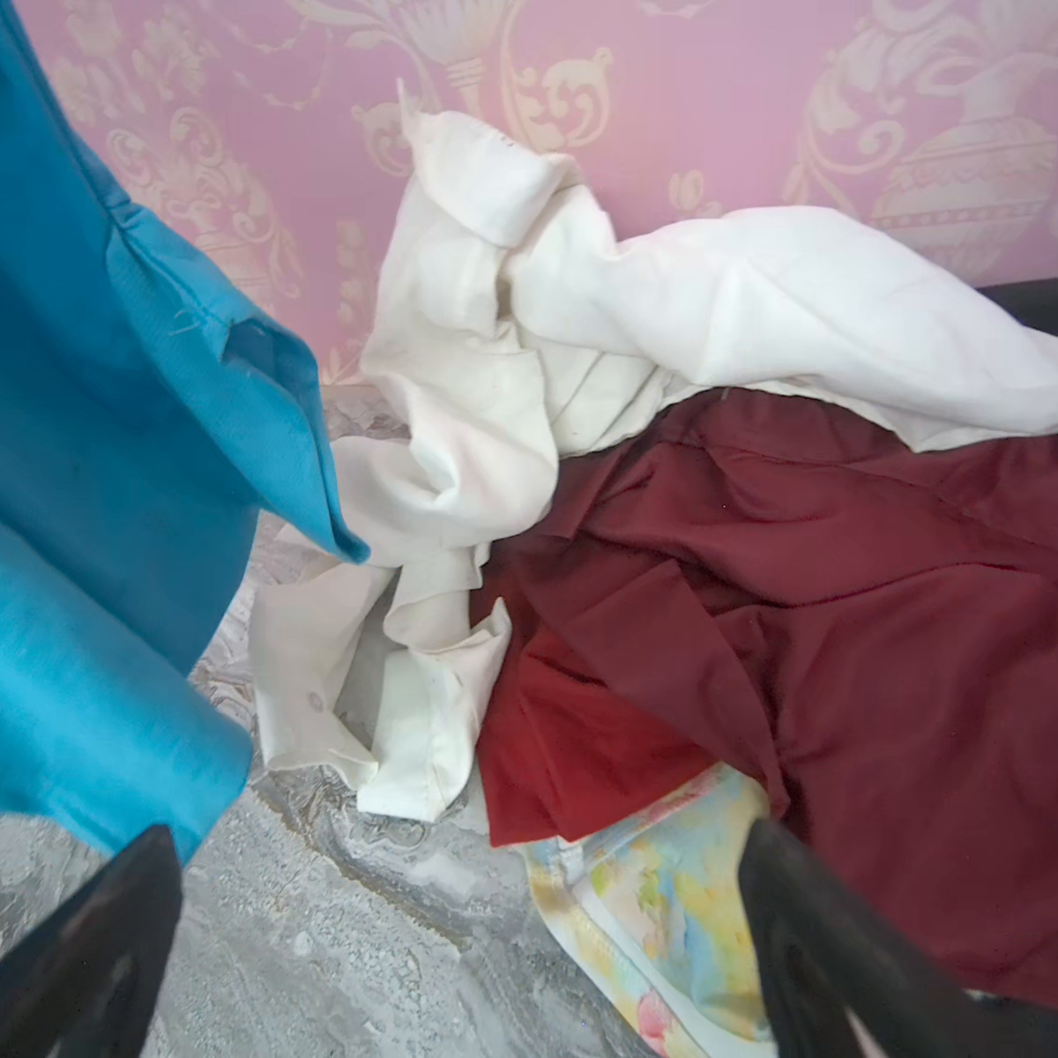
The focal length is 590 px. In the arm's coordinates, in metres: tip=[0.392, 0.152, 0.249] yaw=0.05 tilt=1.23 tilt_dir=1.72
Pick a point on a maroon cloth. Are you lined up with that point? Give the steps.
Maroon cloth: pixel (793, 597)
Spot straight below the gripper: (596, 1013)
Offset right in the picture ≈ 0.116 m
Offset up in the picture ≈ 0.124 m
Picture right, in the arm's axes = (cos(yaw), sin(yaw)) = (cos(0.05), sin(0.05)) = (0.999, 0.050)
Picture up, in the arm's axes = (-sin(yaw), cos(yaw)) = (-0.050, 0.999)
Move = offset right × picture right + offset up × picture up = 0.116 × (0.999, 0.050) + 0.124 × (-0.050, 0.999) = (0.110, 0.130) m
New position = tip + move = (0.392, 0.152) + (0.110, 0.130) = (0.502, 0.282) m
Distance to move = √(0.110² + 0.130²) = 0.170 m
Lined up (within 0.02 m)? 0.170 ≥ 0.02, so no
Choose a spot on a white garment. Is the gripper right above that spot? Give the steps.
White garment: pixel (547, 332)
Spot straight below the gripper: (596, 1013)
Offset right in the picture ≈ 0.034 m (measured in the arm's xy plane; from this camera angle, the point appears left of the landing spot)
Offset up in the picture ≈ 0.277 m
Picture right, in the arm's axes = (cos(yaw), sin(yaw)) = (cos(0.05), sin(0.05)) = (0.999, 0.050)
Picture up, in the arm's axes = (-sin(yaw), cos(yaw)) = (-0.050, 0.999)
Move = offset right × picture right + offset up × picture up = 0.034 × (0.999, 0.050) + 0.277 × (-0.050, 0.999) = (0.020, 0.278) m
New position = tip + move = (0.392, 0.152) + (0.020, 0.278) = (0.412, 0.430) m
Distance to move = √(0.020² + 0.278²) = 0.279 m
Lined up (within 0.02 m)? 0.279 ≥ 0.02, so no
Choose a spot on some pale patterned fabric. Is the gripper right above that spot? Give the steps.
Pale patterned fabric: pixel (1046, 137)
Spot straight below the gripper: (596, 1013)
Offset right in the picture ≈ 0.301 m
Offset up in the picture ≈ 0.313 m
Picture right, in the arm's axes = (cos(yaw), sin(yaw)) = (cos(0.05), sin(0.05)) = (0.999, 0.050)
Picture up, in the arm's axes = (-sin(yaw), cos(yaw)) = (-0.050, 0.999)
Move = offset right × picture right + offset up × picture up = 0.301 × (0.999, 0.050) + 0.313 × (-0.050, 0.999) = (0.285, 0.328) m
New position = tip + move = (0.392, 0.152) + (0.285, 0.328) = (0.677, 0.480) m
Distance to move = √(0.285² + 0.328²) = 0.435 m
Lined up (within 0.02 m)? 0.435 ≥ 0.02, so no
